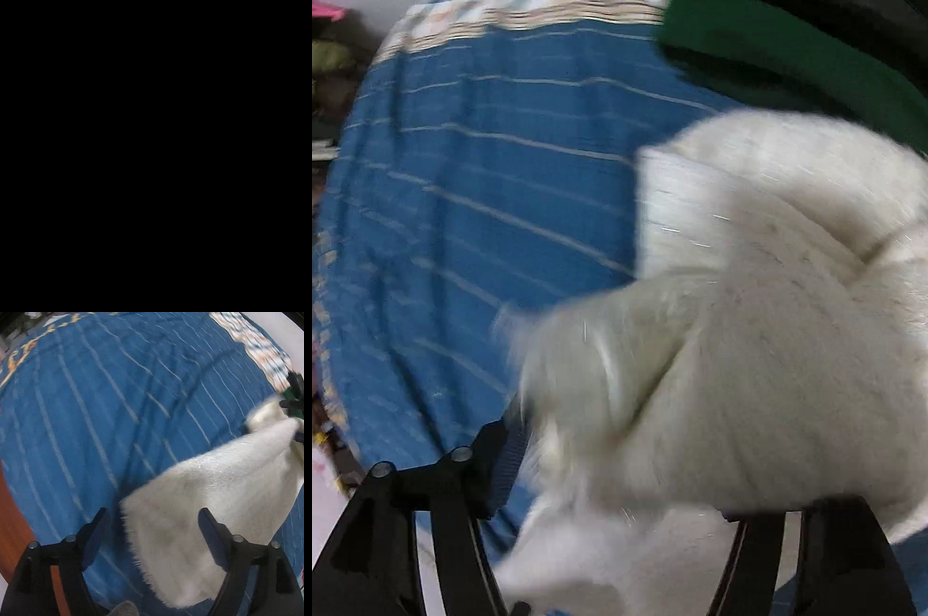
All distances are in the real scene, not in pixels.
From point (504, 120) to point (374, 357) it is 0.373 metres.
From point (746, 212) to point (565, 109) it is 0.167 metres.
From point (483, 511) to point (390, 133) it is 0.464 metres.
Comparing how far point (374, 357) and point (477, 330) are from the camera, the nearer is point (477, 330).
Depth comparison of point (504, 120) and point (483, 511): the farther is point (504, 120).
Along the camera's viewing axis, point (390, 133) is 0.257 metres out.
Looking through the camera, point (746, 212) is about 0.158 metres away.
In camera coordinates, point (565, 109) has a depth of 0.198 metres.
